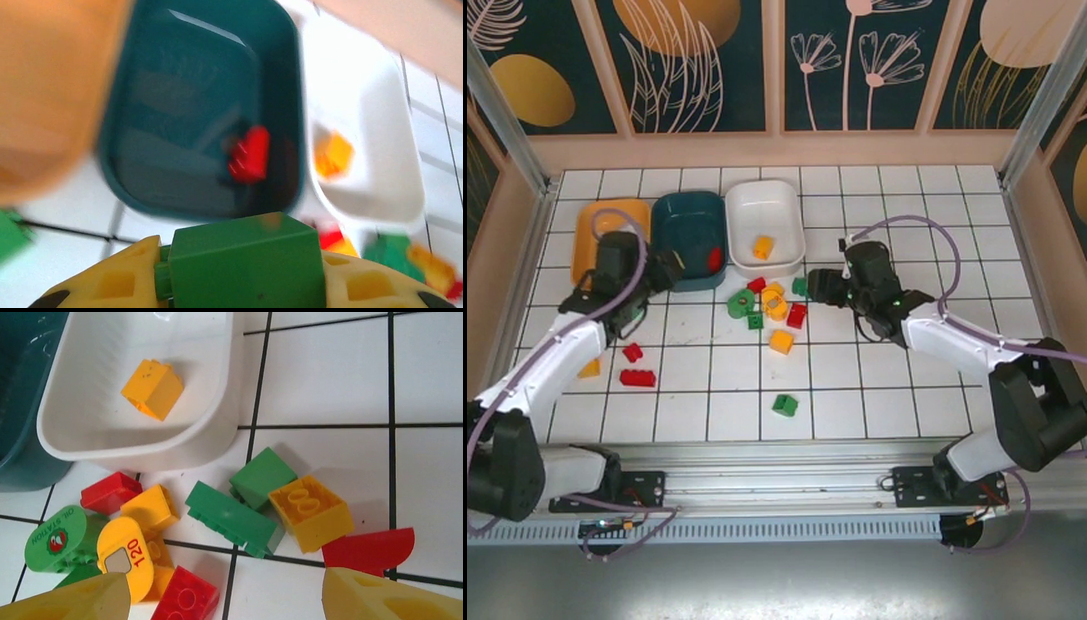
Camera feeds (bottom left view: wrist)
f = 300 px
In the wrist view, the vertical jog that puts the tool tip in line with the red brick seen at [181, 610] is 9.1 centimetres down.
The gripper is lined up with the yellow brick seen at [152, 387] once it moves 5.7 centimetres to the left and 2.4 centimetres up.
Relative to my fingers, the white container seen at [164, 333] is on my left.
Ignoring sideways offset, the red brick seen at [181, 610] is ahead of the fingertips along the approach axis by 6.6 centimetres.
